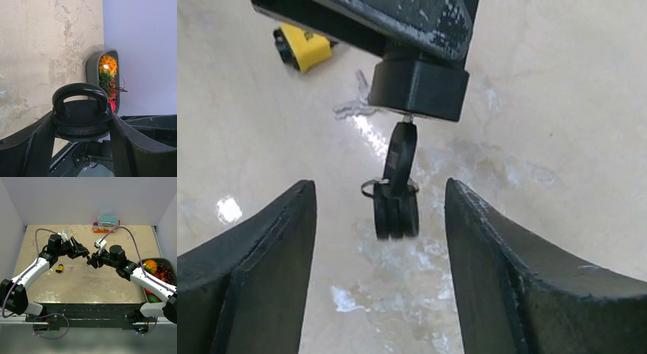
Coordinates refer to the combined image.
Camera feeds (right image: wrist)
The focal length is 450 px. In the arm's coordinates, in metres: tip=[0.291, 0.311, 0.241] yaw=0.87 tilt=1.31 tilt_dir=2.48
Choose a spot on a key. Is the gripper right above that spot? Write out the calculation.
Key: pixel (398, 186)
Spot straight below the gripper: (384, 204)
Gap right in the picture ~ 0.006 m
Gap up in the picture ~ 0.005 m
Picture right, in the arm's axes = (cos(yaw), sin(yaw)) = (cos(0.87), sin(0.87)) = (0.645, 0.764)
Picture up, in the arm's axes = (-sin(yaw), cos(yaw)) = (-0.764, 0.645)
Move = gap right * picture right + gap up * picture up = 0.006 * (0.645, 0.764) + 0.005 * (-0.764, 0.645) = (0.000, 0.008) m
Target = tip + move = (0.291, 0.311) + (0.000, 0.008) = (0.291, 0.319) m
Length of the move = sqrt(0.000**2 + 0.008**2) = 0.008 m
Lined up (within 0.02 m)? 0.008 < 0.02, so yes
